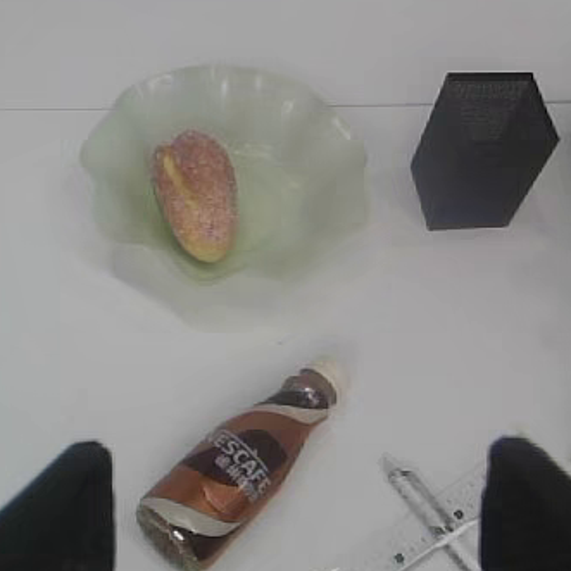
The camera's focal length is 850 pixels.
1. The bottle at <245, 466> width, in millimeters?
about 53mm
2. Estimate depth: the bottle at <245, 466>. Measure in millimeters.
about 514mm
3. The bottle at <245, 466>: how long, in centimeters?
about 15.6cm
